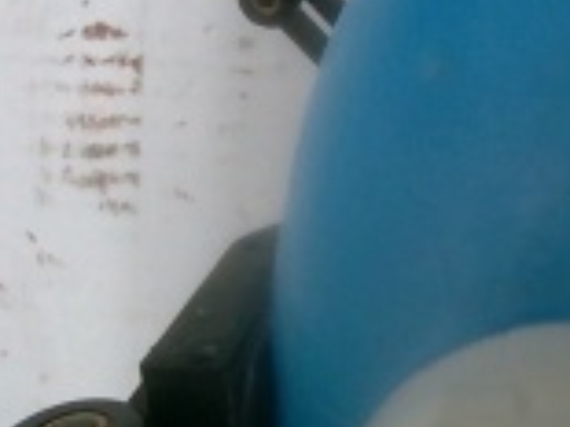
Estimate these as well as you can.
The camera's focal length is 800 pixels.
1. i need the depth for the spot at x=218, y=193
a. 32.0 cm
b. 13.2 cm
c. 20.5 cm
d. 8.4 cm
a.
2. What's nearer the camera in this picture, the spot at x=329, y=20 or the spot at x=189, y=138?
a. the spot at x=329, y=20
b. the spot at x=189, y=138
a.
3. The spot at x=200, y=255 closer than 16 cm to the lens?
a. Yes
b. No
b.
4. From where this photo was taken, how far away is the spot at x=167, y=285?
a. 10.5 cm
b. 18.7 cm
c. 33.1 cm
c.
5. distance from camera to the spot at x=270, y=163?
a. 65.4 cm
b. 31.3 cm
b.
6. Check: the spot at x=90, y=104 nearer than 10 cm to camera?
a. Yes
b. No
b.
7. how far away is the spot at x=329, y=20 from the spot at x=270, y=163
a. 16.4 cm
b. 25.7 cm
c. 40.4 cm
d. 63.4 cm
a.
